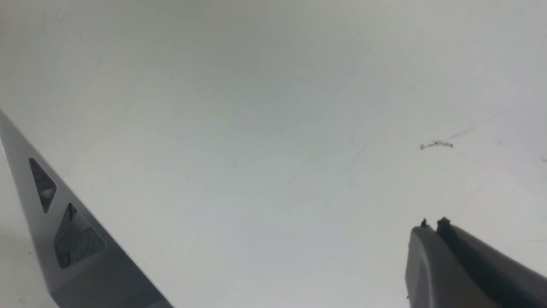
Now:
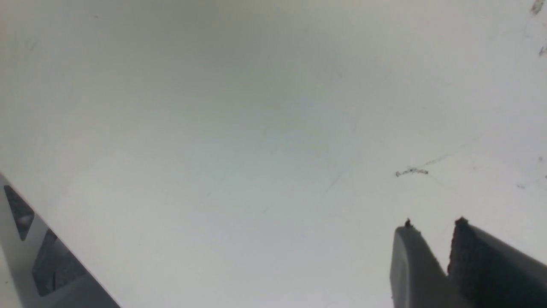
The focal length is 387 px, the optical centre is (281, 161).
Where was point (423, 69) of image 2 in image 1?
[451, 43]
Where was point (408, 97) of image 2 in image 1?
[435, 71]
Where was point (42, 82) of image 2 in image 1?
[69, 55]
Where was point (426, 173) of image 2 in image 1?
[451, 146]
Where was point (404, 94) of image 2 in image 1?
[431, 68]
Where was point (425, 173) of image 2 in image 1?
[450, 146]
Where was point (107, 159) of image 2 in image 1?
[133, 131]
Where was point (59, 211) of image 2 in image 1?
[85, 181]
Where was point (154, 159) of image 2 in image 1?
[179, 131]
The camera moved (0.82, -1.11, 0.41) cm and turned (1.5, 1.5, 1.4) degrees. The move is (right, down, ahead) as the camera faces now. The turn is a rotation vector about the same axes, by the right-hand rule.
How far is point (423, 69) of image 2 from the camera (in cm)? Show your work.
In image 1: (451, 43)
Lens distortion: small
Without the rotation = (451, 43) rotated by (-1.5, -1.5, -1.4) degrees = (435, 51)
Disparity in y = 51 - 69 = -18 px
Pixels from centre = 51 - 161 = -110 px
Depth = (focal length * move down - pixels from centre * move ahead) / disparity = (387 * (-1.11) - (-110) * 0.41) / (-18) = (-429.57 - (-45.1)) / (-18) = -384.47 / (-18) = 21.4 cm
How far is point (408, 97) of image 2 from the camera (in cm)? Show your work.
In image 1: (435, 71)
Lens distortion: small
Without the rotation = (435, 71) rotated by (-1.5, -1.5, -1.4) degrees = (420, 79)
Disparity in y = 79 - 97 = -18 px
Pixels from centre = 79 - 161 = -82 px
Depth = (focal length * move down - pixels from centre * move ahead) / disparity = (387 * (-1.11) - (-82) * 0.41) / (-18) = (-429.57 - (-33.62)) / (-18) = -395.95 / (-18) = 22.0 cm
